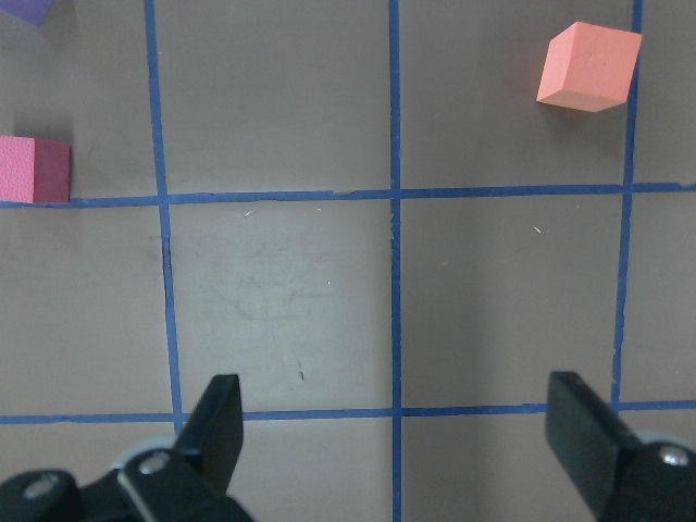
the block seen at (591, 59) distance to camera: 45 cm
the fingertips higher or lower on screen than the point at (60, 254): lower
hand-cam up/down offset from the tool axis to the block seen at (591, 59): 15 cm up
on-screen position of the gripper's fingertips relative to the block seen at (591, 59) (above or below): below
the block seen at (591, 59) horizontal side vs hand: right
